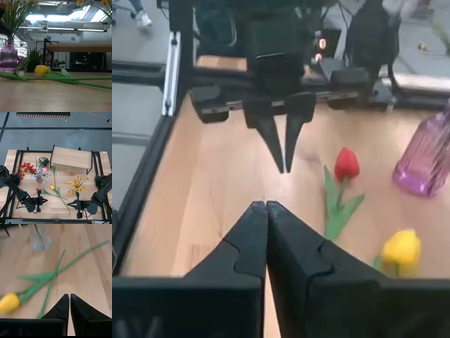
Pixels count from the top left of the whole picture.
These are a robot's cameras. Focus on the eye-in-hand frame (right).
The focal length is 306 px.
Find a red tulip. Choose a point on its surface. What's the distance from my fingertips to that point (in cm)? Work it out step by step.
Where the fingertips would meet: at (266, 218), depth ≈ 10.9 cm
Red tulip: at (346, 164), depth ≈ 41.1 cm
Ahead = object depth − fingertip depth = 41.1 − 10.9 = 30.2 cm
Right of the fingertips ≈ 13.7 cm
Down from the fingertips ≈ -2.1 cm
Distance = √(ahead² + right² + down²) = √(30.2² + 13.7² + (-2.1)²) = 33.2 cm
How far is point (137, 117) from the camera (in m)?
1.958
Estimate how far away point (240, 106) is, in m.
0.335
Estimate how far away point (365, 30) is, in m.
0.530
